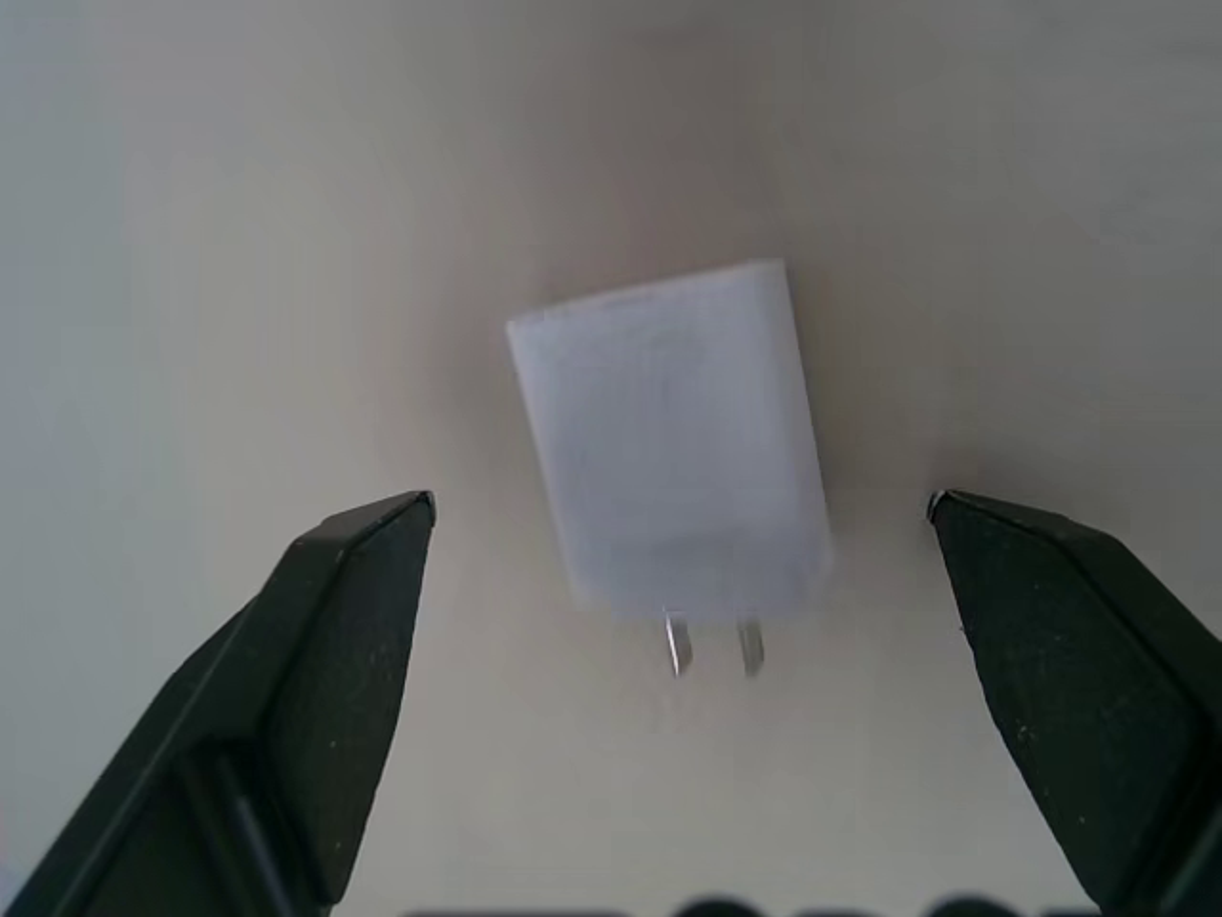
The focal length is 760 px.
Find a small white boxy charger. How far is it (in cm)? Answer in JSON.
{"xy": [663, 390], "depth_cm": 9.3}
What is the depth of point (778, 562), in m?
0.098
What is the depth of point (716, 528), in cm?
9.7
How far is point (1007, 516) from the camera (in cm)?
8.4
